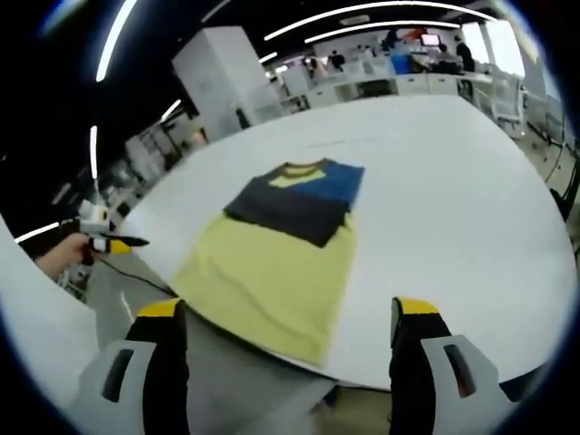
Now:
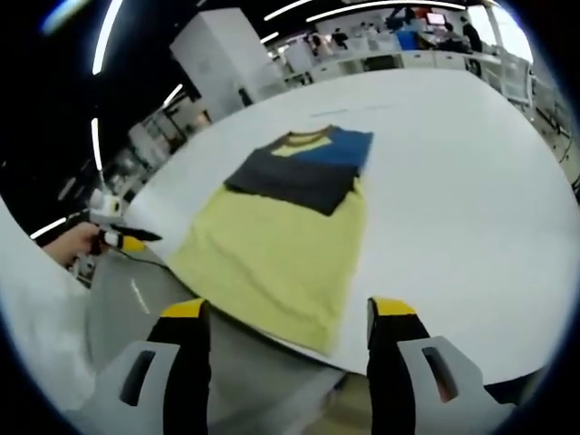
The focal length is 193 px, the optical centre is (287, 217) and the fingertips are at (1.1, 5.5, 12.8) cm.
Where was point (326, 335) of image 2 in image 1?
[319, 349]
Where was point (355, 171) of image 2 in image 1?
[346, 207]
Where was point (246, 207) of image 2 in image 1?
[246, 236]
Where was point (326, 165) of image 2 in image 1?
[320, 199]
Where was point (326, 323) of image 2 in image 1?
[319, 340]
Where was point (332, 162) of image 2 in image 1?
[325, 196]
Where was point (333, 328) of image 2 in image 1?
[326, 344]
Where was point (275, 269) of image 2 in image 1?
[272, 294]
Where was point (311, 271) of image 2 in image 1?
[305, 296]
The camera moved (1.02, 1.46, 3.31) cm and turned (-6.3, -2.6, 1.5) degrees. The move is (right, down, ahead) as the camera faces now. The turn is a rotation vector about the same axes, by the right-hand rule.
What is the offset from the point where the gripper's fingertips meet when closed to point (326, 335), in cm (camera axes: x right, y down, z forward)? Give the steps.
Match in image 1: (319, 349)
Lens distortion: too large to triangulate
Depth by eye ≈ 15.9 cm
Right of the camera ≈ 3.8 cm
Down from the camera ≈ 11.4 cm
From the fingertips = (right, down, depth) - fingertips = (3.8, 11.4, 15.9) - (1.1, 5.5, 12.8) = (2.7, 5.9, 3.1) cm
Between the fingers? no
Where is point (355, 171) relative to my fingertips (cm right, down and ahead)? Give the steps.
Match in image 1: (346, 207)
Lens distortion: too large to triangulate
Depth by eye ≈ 26.7 cm
Right of the camera ≈ 10.1 cm
Down from the camera ≈ -6.8 cm
From the fingertips = (right, down, depth) - fingertips = (10.1, -6.8, 26.7) - (1.1, 5.5, 12.8) = (9.0, -12.3, 13.9) cm
Between the fingers? no
